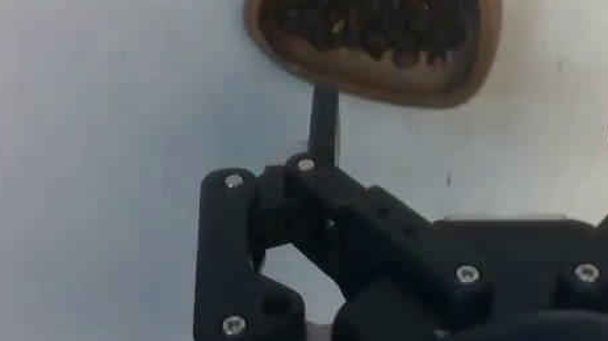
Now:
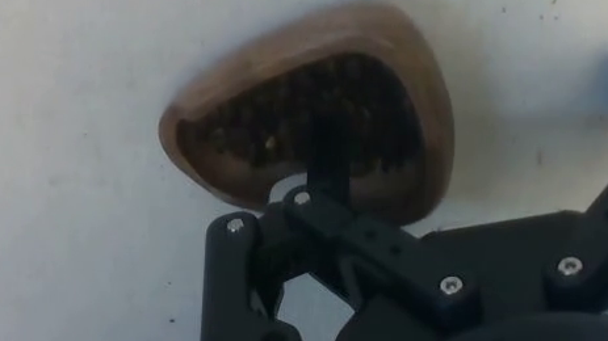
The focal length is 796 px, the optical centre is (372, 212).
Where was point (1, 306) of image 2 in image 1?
[41, 179]
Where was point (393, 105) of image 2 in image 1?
out of view
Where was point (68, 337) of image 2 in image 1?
[100, 215]
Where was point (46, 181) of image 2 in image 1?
[117, 52]
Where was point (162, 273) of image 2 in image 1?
[206, 153]
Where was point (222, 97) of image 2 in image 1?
out of view
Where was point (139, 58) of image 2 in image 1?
out of view
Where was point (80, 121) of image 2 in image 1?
out of view
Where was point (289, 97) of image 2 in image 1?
out of view
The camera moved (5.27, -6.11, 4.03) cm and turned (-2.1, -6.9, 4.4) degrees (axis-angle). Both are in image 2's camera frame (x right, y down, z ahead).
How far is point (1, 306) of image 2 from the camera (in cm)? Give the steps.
Match in image 1: (41, 179)
Lens distortion: small
Without the rotation = (41, 179) rotated by (2.1, 6.9, -4.4) degrees = (146, 173)
Parallax in x = 146 - 1 = 145 px
Pixels from centre = 146 - 372 = -226 px
Depth = (focal length * move right - pixels from centre * move ahead) / parallax = (796 * 5.27 - (-226) * 4.03) / 145 = (4194.92 - (-910.78)) / 145 = 5105.7 / 145 = 35.2 cm
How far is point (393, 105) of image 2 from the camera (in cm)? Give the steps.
Match in image 1: out of view, so can't triangulate
Estimated depth ≈ 25.5 cm
